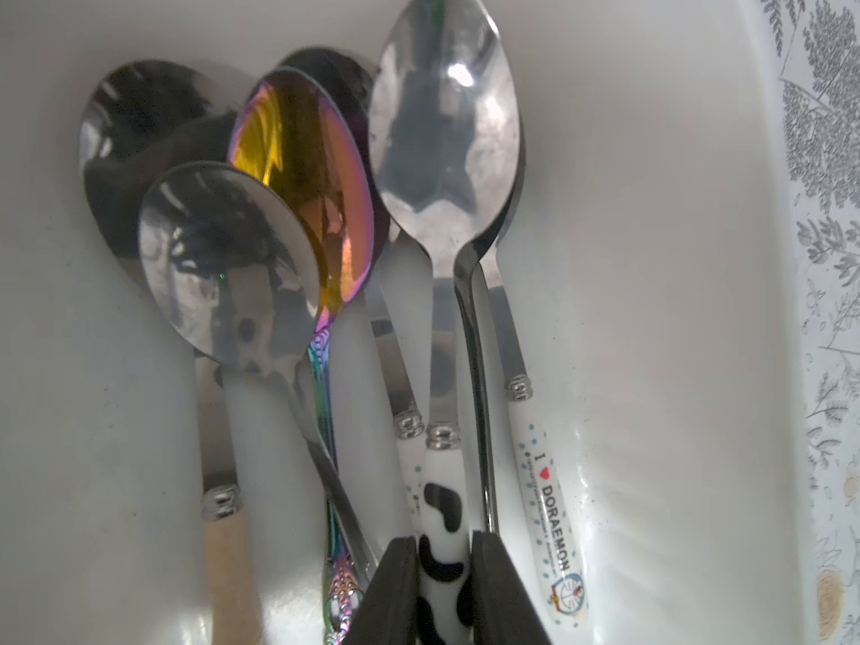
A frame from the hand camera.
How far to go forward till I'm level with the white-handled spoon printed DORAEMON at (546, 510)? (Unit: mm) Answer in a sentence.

Along the gripper's pointing direction, the white-handled spoon printed DORAEMON at (546, 510) lies ahead of the fingertips by 31 millimeters.

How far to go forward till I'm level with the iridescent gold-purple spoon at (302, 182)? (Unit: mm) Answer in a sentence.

Along the gripper's pointing direction, the iridescent gold-purple spoon at (302, 182) lies ahead of the fingertips by 41 millimeters.

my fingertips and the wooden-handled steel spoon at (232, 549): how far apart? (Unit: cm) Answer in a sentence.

From the fingertips, the distance to the wooden-handled steel spoon at (232, 549) comes to 5.4 centimeters.

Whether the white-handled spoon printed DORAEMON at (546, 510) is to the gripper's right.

Yes.

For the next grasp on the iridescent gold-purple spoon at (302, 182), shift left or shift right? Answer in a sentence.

Measured against the claw, the iridescent gold-purple spoon at (302, 182) lies left.

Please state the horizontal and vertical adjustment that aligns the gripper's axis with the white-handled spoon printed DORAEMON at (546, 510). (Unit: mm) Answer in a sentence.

It's 38 millimeters right and 23 millimeters down in the gripper's frame.

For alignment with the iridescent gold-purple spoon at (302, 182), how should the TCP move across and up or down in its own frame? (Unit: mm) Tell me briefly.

Go 35 millimeters left and 77 millimeters up.

